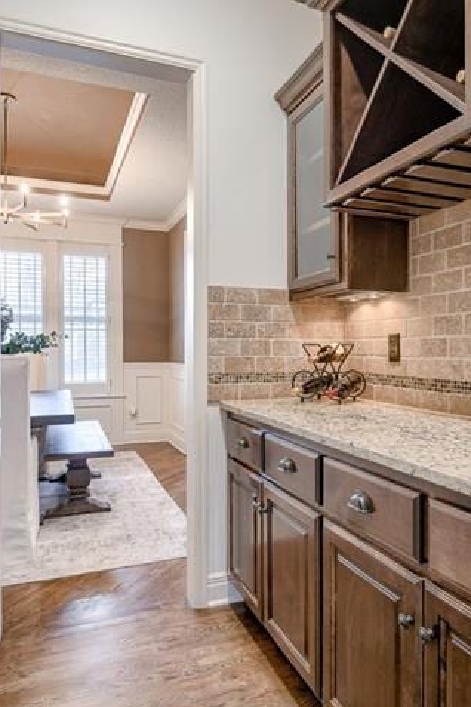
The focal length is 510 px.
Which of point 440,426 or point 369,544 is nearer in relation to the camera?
point 369,544

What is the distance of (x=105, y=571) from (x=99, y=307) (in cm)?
439

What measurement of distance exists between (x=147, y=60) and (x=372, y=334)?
1.64 meters

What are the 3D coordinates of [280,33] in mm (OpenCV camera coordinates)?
(234, -1625, 2600)

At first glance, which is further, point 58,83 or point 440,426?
point 58,83

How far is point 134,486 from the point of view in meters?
4.49

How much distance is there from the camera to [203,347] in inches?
95.9

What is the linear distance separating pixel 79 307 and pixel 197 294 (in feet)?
15.1

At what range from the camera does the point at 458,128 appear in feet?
4.18

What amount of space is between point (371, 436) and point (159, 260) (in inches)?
234

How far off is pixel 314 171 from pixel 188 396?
4.00 ft

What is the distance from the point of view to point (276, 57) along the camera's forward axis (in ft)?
8.51

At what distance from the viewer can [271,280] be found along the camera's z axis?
256 centimetres

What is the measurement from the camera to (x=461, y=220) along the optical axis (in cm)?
186

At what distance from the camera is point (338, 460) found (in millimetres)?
1448

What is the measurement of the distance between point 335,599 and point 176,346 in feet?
17.4

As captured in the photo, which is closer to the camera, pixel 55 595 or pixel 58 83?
pixel 55 595

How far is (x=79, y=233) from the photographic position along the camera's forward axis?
6.62 metres

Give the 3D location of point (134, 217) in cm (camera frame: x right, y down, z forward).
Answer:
(-129, -175, 668)

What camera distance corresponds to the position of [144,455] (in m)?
5.82

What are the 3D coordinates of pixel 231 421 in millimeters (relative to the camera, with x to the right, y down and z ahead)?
(-12, 311, 2347)

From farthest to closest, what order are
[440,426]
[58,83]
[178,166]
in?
[178,166] > [58,83] > [440,426]

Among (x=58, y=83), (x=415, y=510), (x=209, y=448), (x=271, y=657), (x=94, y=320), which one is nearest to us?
(x=415, y=510)
